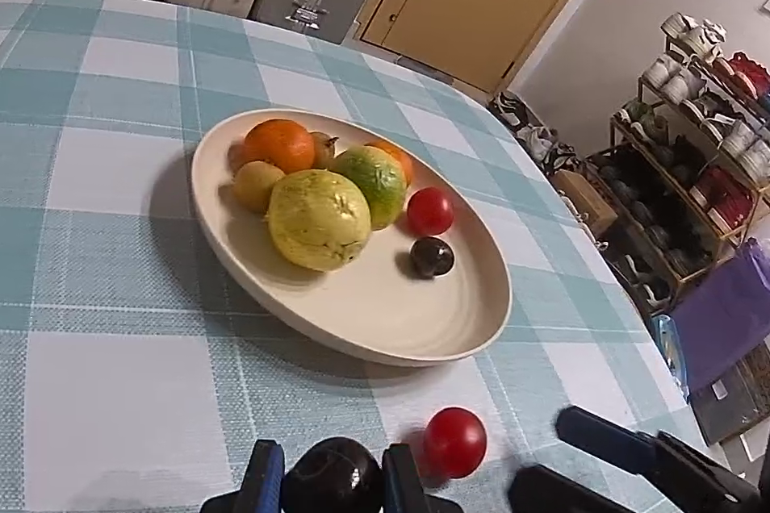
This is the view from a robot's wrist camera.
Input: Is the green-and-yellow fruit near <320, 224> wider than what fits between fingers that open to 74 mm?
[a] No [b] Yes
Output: [a] No
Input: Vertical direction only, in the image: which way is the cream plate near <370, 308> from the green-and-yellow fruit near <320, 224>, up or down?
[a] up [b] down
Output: [b] down
